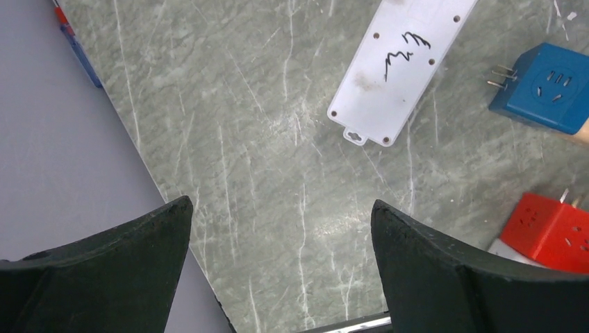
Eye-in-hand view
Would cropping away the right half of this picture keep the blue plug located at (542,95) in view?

no

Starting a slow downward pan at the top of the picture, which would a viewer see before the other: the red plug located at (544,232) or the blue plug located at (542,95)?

the blue plug

